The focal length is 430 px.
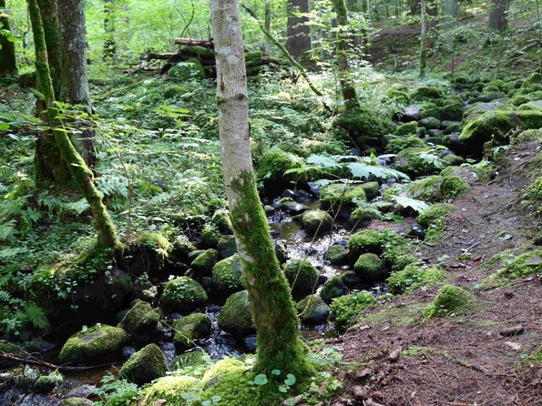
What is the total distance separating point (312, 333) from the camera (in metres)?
5.22

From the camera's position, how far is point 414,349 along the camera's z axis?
11.2 ft

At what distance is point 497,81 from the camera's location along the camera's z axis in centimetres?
1614

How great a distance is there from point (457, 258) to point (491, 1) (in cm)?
2248

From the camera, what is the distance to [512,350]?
317cm

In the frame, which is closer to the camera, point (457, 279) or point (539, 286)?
point (539, 286)

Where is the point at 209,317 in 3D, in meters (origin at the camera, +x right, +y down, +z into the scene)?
(-0.84, 1.58, 5.87)

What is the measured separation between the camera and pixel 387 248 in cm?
655

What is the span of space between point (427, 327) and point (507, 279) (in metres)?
1.25

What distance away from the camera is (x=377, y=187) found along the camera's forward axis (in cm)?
907

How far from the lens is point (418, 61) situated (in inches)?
896

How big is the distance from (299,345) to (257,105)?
34.2 feet

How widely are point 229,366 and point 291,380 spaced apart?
66 centimetres

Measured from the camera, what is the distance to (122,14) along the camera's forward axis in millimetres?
17976

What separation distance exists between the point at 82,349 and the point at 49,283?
3.66 feet

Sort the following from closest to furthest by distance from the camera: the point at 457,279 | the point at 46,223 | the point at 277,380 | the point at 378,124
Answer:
the point at 277,380 < the point at 457,279 < the point at 46,223 < the point at 378,124

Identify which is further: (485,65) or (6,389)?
(485,65)

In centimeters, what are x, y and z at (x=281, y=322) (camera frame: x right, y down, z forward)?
(7, 82, 292)

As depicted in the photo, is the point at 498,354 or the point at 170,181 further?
the point at 170,181

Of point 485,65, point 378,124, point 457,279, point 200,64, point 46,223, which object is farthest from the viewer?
point 485,65

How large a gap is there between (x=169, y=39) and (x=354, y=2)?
55.0ft

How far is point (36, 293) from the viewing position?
5.45 m

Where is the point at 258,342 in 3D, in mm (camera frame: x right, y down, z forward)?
(-91, 997, 3036)
